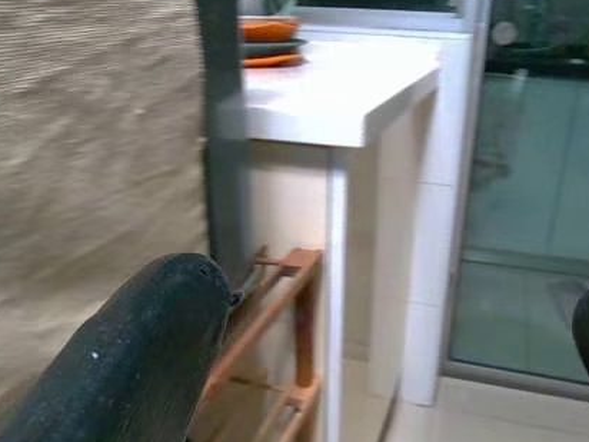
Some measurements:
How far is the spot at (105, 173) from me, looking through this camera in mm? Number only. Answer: 324
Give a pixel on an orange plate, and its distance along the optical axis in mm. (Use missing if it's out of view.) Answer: (269, 30), 890 millimetres
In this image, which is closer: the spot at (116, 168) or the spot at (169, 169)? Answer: spot at (116, 168)
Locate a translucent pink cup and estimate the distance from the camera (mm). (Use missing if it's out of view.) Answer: missing
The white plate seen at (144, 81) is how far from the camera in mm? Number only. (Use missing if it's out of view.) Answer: missing
